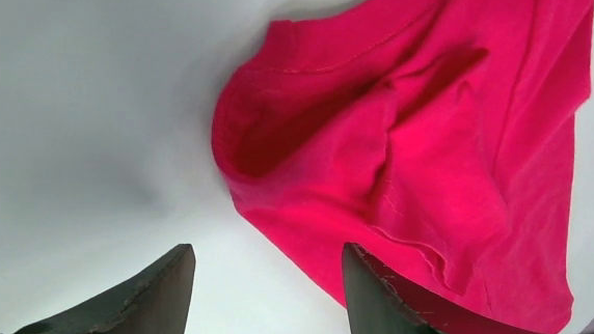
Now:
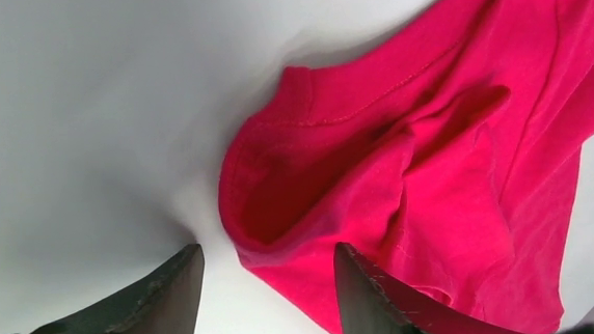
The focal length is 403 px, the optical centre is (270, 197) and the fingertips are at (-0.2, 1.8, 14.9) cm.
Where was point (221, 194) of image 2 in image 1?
[214, 135]
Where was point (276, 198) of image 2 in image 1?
[264, 141]
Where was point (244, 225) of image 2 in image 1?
[236, 165]
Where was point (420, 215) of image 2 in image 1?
[408, 173]
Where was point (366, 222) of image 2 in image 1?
[352, 172]
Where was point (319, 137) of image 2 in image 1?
[304, 85]
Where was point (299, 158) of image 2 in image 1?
[285, 104]
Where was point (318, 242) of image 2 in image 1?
[307, 190]
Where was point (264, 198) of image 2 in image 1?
[253, 141]
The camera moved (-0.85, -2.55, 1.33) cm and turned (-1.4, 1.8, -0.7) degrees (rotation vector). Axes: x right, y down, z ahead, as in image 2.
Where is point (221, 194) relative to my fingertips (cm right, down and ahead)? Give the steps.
Same point in image 1: (214, 135)
Lens distortion: small
With the camera's turn undone = (214, 135) rotated by (1.4, -1.8, 0.7) degrees = (202, 124)
Shift in y = 124 - 194 = -70 px
Pixels from centre = 124 - 197 = -73 px
Depth = (focal length × move down - pixels from centre × move ahead) / shift = (403 × (-2.55) - (-73) × 1.33) / (-70) = (-1027.65 - (-97.09)) / (-70) = -930.56 / (-70) = 13.3 cm
Right of the camera = (x - centre x) × depth / focal length = (221 - 270) × 13.3 / 403 = -1.6 cm
Down from the camera = (y - centre y) × depth / focal length = (194 - 197) × 13.3 / 403 = -0.1 cm
Offset = (right, down, depth) - fingertips = (-1.6, -0.1, 13.3) - (-0.2, 1.8, 14.9) = (-1.4, -1.9, -1.6) cm
Would closing now pinch that exact spot? no
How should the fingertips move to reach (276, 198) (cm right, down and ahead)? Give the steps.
Same point in image 1: (264, 141)
Lens distortion: small
With the camera's turn undone = (264, 141) rotated by (1.4, -1.8, 0.7) degrees = (252, 131)
Shift in y = 131 - 198 = -67 px
Pixels from centre = 131 - 197 = -66 px
Depth = (focal length × move down - pixels from centre × move ahead) / shift = (403 × (-2.55) - (-66) × 1.33) / (-67) = (-1027.65 - (-87.78)) / (-67) = -939.87 / (-67) = 14.0 cm
Right of the camera = (x - centre x) × depth / focal length = (276 - 270) × 14.0 / 403 = 0.2 cm
Down from the camera = (y - centre y) × depth / focal length = (198 - 197) × 14.0 / 403 = 0.0 cm
Offset = (right, down, depth) - fingertips = (0.2, 0.0, 14.0) - (-0.2, 1.8, 14.9) = (0.4, -1.8, -0.9) cm
Would closing now pinch that exact spot? maybe
